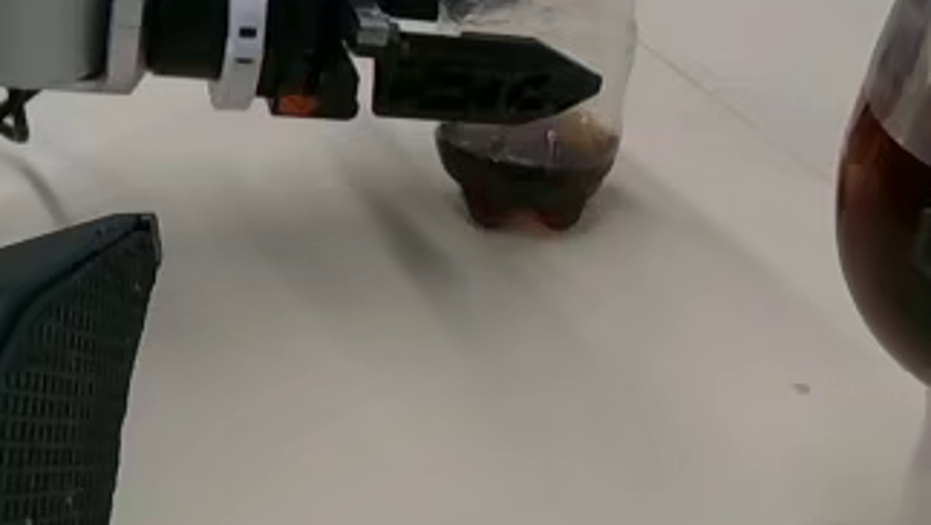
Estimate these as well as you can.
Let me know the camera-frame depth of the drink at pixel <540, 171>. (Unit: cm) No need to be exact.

38 cm

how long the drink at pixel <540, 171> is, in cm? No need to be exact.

5 cm

